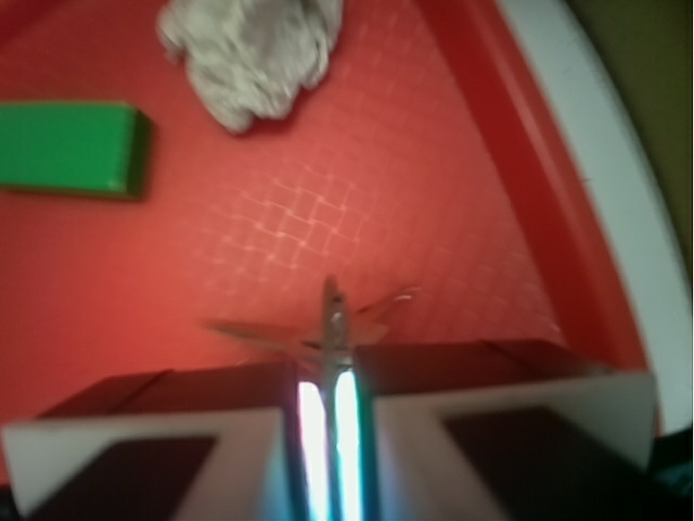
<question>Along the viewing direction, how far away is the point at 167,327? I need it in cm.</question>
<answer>Around 11.9 cm</answer>
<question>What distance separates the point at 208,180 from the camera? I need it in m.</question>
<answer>Around 0.120 m</answer>
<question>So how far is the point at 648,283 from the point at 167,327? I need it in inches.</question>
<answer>Around 7.0 in</answer>
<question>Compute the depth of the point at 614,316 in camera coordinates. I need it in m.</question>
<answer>Around 0.105 m</answer>
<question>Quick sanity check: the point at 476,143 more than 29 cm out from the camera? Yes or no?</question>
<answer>No</answer>
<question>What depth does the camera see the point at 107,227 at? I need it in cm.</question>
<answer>Around 12.0 cm</answer>
